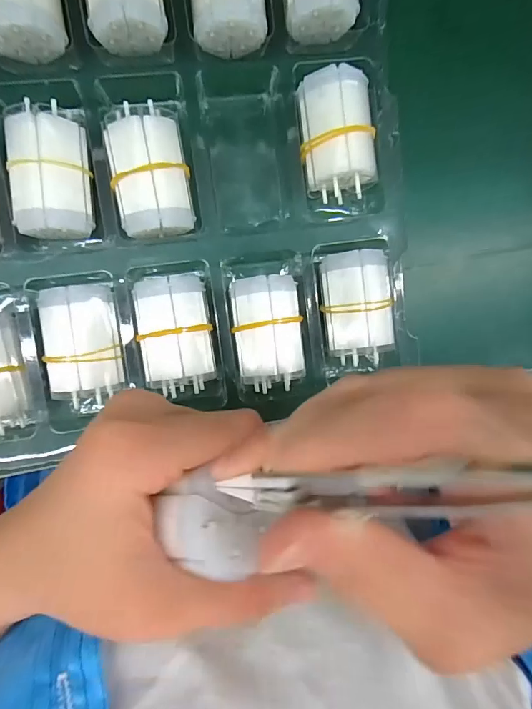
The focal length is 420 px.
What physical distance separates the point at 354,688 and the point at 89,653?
9.7cm

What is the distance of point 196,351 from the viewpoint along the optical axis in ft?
0.751

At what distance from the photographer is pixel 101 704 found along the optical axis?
13.9 centimetres

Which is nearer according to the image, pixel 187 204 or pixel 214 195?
pixel 187 204

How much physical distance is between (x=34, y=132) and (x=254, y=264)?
13.3 cm

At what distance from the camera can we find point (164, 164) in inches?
8.48

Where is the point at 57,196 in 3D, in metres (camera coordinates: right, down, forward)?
(-0.106, -0.080, 0.212)

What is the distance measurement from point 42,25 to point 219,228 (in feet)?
0.422

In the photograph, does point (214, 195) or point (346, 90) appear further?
point (214, 195)

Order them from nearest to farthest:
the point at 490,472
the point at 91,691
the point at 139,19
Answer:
the point at 490,472
the point at 91,691
the point at 139,19

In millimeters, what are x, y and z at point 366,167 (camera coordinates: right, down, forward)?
(56, -103, 231)

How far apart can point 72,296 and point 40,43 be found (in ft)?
0.439

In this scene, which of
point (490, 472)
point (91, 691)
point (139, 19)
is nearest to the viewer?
point (490, 472)

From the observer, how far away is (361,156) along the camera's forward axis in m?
0.227

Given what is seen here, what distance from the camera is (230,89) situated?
253mm

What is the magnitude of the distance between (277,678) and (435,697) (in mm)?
59

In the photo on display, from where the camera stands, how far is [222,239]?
26.2cm

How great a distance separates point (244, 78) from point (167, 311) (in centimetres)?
15.1

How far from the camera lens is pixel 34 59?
0.757 feet

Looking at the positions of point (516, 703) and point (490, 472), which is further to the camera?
point (516, 703)

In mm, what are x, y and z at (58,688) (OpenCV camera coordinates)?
(-70, 113, 142)

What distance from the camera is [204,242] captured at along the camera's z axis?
0.261 m

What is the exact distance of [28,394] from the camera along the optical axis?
22.9 centimetres
